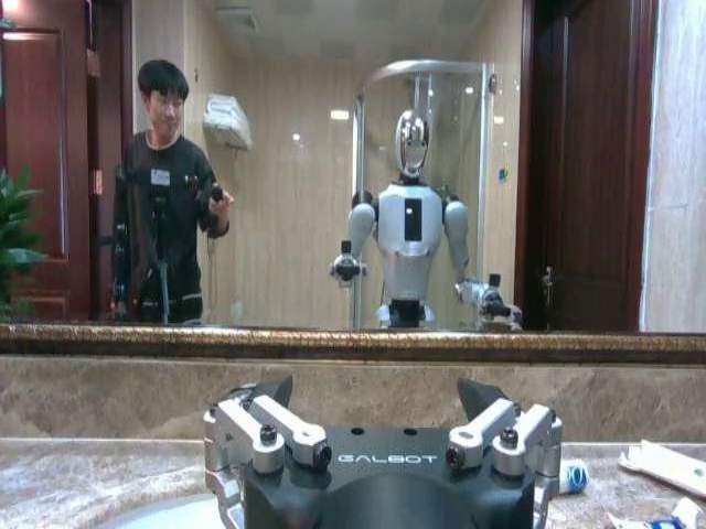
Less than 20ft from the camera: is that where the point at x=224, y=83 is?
yes
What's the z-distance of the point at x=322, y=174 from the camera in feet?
Approximately 9.5ft.
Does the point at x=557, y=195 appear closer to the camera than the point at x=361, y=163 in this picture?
yes
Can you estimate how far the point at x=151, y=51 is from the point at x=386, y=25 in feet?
Looks like 5.4ft.
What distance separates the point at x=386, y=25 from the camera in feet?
Somewhere near 9.0ft.
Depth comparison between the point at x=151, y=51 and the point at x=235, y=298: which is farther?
The point at x=235, y=298 is the farther one.
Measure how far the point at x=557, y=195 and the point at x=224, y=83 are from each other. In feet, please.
Looks like 7.7ft.
